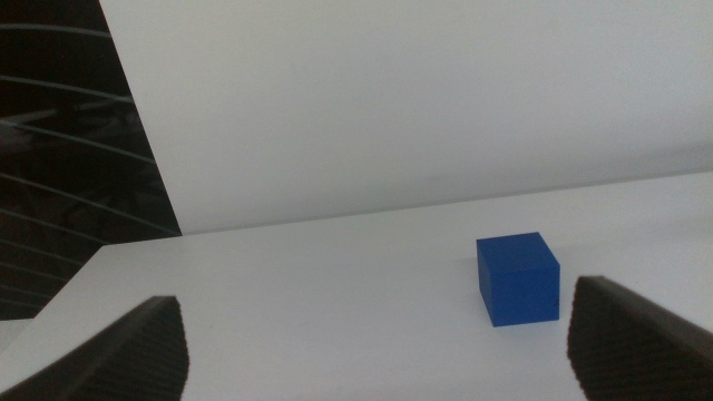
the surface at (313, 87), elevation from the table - 5.8 inches
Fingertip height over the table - 7.4 inches
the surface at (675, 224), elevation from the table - 0.0 inches
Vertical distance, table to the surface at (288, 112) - 4.8 inches
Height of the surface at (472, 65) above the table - 5.7 inches
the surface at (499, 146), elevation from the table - 1.7 inches
